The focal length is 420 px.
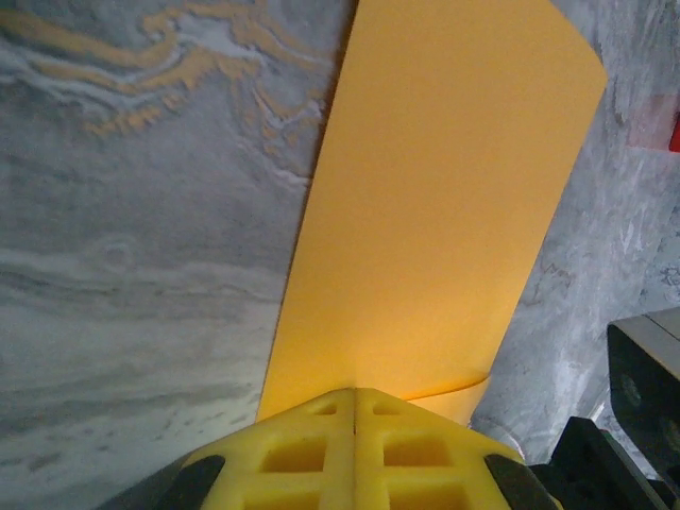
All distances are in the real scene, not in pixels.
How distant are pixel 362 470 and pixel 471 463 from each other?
0.016 meters

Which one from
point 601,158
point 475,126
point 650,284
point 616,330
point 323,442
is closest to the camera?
point 323,442

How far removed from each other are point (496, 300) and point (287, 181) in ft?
0.324

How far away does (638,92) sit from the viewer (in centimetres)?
19.3

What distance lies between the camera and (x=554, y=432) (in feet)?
1.116

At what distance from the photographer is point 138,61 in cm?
4.3

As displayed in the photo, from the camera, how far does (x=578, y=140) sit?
0.150m

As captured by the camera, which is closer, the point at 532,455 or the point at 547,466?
the point at 547,466

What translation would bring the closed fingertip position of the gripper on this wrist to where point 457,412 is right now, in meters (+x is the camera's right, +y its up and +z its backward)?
(0.037, -0.019, -0.049)

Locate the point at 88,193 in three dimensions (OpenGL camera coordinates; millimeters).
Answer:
(-27, 7, -44)

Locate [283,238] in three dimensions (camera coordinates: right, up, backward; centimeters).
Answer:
(-1.0, 0.3, -6.5)

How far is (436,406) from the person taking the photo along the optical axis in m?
0.126

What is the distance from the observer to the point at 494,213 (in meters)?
0.117

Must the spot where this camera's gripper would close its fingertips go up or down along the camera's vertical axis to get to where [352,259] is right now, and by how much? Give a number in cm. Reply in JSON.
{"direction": "up", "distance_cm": 3.4}

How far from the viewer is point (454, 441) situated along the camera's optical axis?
6.7cm

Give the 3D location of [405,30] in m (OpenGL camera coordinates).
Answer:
(0.010, 0.037, -0.069)

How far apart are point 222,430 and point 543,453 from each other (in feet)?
1.121

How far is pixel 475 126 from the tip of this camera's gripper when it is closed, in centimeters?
7.0

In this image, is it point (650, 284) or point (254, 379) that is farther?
point (650, 284)

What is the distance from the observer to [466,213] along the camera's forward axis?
0.105 meters

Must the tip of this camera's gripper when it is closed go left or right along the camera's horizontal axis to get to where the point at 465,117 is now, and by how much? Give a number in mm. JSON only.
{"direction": "right", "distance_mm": 25}

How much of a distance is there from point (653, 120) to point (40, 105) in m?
0.295

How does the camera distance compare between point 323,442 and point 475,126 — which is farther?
point 475,126

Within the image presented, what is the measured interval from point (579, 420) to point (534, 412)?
0.320ft

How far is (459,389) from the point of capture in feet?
0.449

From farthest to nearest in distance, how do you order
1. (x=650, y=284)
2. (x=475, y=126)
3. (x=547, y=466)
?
(x=650, y=284) > (x=547, y=466) > (x=475, y=126)

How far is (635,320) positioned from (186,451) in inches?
5.08
